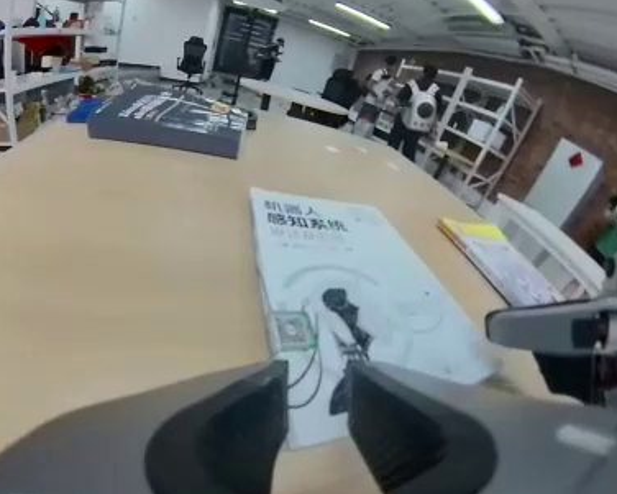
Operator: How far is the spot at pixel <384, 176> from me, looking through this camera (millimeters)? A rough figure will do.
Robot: 557
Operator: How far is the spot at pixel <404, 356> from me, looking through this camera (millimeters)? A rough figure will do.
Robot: 162
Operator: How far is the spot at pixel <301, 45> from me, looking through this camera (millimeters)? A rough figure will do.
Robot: 5224
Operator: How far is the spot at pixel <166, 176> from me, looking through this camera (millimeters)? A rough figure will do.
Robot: 274
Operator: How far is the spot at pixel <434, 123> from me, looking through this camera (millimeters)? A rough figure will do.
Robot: 2399
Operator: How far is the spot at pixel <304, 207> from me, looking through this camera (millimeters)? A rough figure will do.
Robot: 290
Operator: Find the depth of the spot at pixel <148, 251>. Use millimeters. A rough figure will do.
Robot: 181
